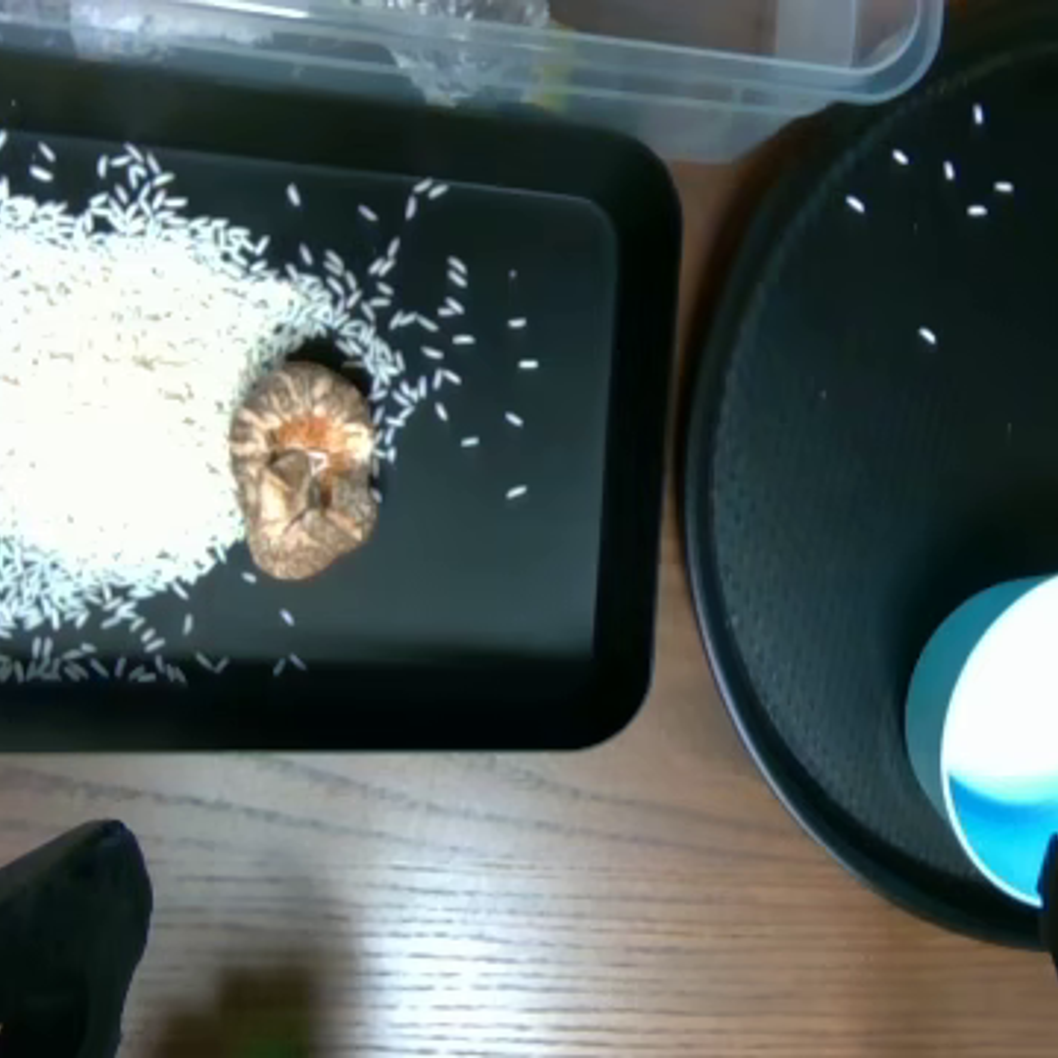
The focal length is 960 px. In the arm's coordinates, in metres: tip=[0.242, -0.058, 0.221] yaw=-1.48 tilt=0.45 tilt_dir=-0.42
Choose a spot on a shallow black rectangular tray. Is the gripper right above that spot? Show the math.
Shallow black rectangular tray: at (477, 636)
Going straight down, the gripper lands at: (435, 584)
Offset right in the image ≈ 0.013 m
Offset up in the image ≈ -0.017 m
Image right, in the arm's axes = (cos(yaw), sin(yaw)) = (cos(-1.48), sin(-1.48)) = (0.091, -0.996)
Image up, in the arm's axes = (-sin(yaw), cos(yaw)) = (0.996, 0.091)
Move = offset right · image right + offset up · image up = 0.013 · (0.091, -0.996) + (-0.017) · (0.996, 0.091) = (-0.016, -0.014) m
New position = tip + move = (0.242, -0.058) + (-0.016, -0.014) = (0.226, -0.072) m
Length of the move = √((-0.016)² + (-0.014)²) = 0.021 m
Lined up (within 0.02 m)? 0.021 ≥ 0.02, so no
